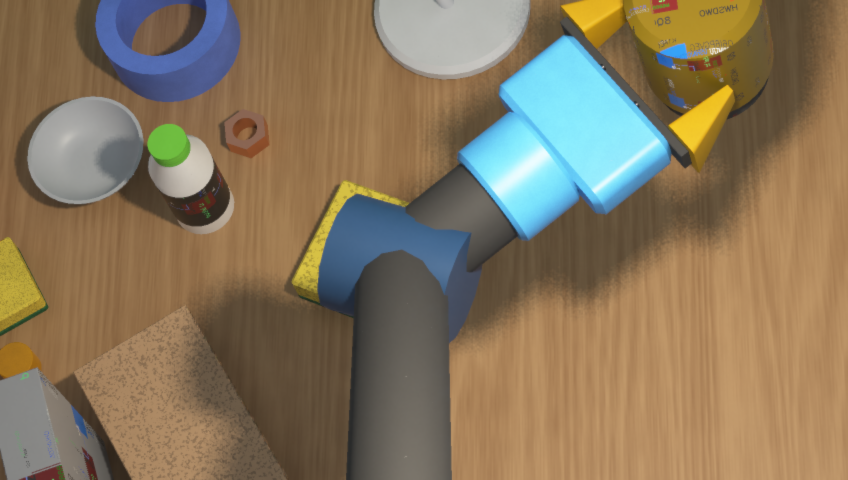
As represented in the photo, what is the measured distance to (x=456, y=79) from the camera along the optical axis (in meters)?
1.716

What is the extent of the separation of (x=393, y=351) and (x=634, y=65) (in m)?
0.562

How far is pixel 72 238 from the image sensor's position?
5.610 feet

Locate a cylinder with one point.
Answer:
(17, 359)

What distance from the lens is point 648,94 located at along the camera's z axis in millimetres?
1684

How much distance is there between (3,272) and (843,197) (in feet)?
2.154

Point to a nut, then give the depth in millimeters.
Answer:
[243, 123], 1719 millimeters

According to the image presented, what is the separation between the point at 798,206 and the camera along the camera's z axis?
1.626 meters

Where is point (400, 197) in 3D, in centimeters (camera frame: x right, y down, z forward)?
(-1.9, -3.4, 168.1)

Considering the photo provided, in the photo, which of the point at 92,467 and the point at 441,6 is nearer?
the point at 92,467

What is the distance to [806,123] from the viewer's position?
1654 mm

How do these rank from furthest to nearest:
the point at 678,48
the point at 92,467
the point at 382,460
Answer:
the point at 92,467 > the point at 678,48 > the point at 382,460

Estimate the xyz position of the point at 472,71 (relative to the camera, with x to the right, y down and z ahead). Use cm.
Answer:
(3.9, -13.5, 170.4)

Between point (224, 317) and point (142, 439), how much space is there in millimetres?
129

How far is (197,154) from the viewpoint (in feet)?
5.302

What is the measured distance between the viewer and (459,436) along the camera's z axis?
5.224 feet

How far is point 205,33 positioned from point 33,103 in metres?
0.167

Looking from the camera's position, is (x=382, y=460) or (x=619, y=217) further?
(x=619, y=217)

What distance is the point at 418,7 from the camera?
5.668 ft
